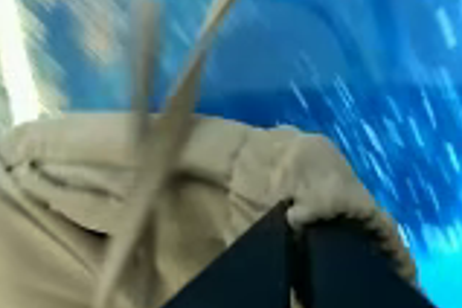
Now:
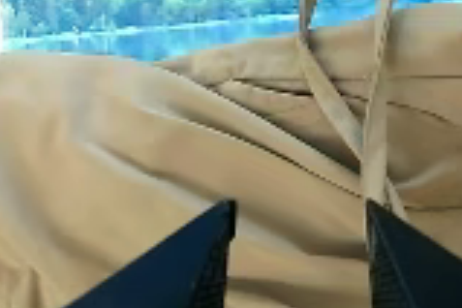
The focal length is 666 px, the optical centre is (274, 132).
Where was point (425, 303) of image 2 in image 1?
on the gripper
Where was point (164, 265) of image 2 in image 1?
on the gripper
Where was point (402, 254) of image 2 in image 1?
on the gripper
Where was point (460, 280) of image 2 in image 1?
on the gripper
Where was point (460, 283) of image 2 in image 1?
on the gripper
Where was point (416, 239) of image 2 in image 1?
on the gripper
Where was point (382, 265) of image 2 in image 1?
on the gripper
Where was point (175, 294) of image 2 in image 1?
on the gripper
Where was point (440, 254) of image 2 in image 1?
on the gripper
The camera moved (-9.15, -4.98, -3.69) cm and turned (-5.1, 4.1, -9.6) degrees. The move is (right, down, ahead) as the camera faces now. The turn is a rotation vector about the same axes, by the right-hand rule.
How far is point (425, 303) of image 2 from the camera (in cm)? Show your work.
Same point in image 1: it moves with the camera, so can't triangulate
Estimated depth ≈ 11.5 cm
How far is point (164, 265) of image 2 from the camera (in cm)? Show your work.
Same point in image 1: it moves with the camera, so can't triangulate
Estimated depth ≈ 12.5 cm
